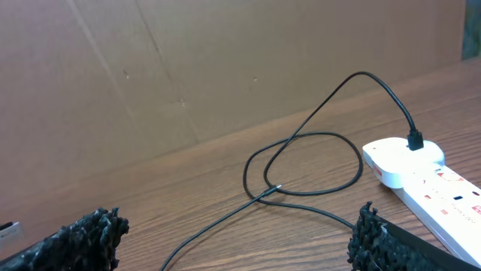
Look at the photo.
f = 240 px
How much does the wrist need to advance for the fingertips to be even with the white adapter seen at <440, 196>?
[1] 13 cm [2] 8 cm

[1]

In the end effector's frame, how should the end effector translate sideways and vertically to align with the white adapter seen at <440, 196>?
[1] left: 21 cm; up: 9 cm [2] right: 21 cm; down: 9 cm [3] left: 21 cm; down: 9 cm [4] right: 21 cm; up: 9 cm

[2]

